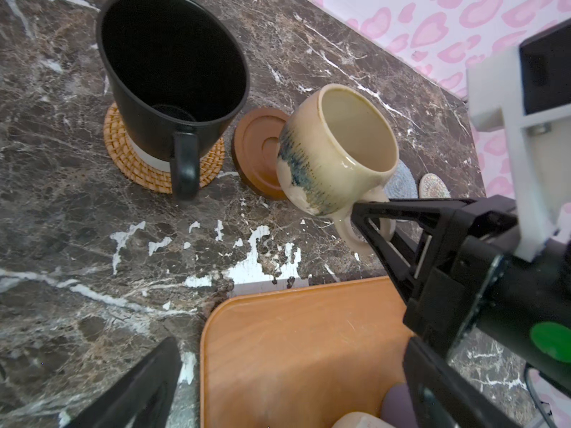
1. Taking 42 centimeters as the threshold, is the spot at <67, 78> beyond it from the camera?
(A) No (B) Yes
A
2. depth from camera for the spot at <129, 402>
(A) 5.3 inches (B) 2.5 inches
B
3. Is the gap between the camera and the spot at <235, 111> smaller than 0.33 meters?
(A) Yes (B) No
A
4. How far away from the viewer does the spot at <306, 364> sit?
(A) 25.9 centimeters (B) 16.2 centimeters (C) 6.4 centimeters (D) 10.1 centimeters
A
